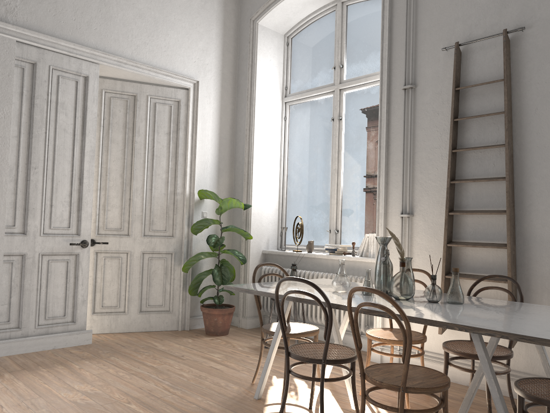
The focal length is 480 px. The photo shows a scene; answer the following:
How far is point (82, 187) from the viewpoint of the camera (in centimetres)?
473

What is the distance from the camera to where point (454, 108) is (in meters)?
3.92

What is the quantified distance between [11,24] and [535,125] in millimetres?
4450

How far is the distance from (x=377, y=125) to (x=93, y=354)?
3.64m

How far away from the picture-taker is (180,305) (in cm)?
548

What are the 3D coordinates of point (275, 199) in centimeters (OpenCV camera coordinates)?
(0, -14, 606)

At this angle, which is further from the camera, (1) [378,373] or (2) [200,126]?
(2) [200,126]

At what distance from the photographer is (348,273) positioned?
198 inches

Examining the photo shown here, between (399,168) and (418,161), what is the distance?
0.65 ft

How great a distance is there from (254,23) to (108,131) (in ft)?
7.37

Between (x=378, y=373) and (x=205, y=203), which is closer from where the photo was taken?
(x=378, y=373)

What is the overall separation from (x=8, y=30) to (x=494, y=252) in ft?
14.9

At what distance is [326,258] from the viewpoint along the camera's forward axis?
525 cm

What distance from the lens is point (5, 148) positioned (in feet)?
13.9

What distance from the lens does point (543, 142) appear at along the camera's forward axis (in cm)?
350

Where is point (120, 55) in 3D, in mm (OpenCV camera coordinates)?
(-1621, -1624, 4999)

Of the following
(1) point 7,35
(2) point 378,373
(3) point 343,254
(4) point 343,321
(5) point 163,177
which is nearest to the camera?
(2) point 378,373

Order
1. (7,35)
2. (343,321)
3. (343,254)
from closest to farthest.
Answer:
(343,321)
(7,35)
(343,254)

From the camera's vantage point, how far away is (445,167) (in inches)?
159

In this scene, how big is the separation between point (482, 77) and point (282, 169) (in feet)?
9.22

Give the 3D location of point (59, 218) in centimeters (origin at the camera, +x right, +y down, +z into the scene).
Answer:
(-208, 7, 459)

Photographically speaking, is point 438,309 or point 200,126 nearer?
point 438,309

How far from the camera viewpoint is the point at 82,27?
4.72 metres
